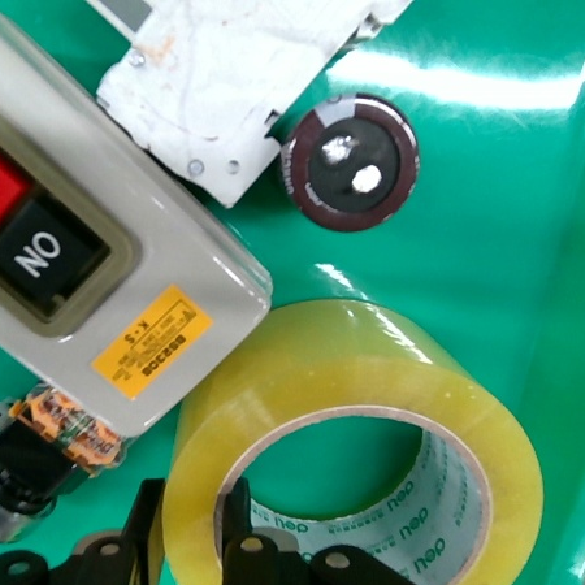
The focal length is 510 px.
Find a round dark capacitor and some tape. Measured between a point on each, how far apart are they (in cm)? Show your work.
Round dark capacitor: pixel (350, 155), depth: about 11.1 cm
Tape: pixel (458, 527), depth: about 15.9 cm
Difference across the image: about 11.2 cm
Depth difference = 15.9 - 11.1 = 4.8 cm
Total distance = sqrt(difference across the image^2 + depth difference^2) = sqrt(11.2^2 + 4.8^2) = 12.2 cm
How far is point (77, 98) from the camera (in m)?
0.115
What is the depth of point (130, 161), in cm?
11.3
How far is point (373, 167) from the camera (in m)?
0.112
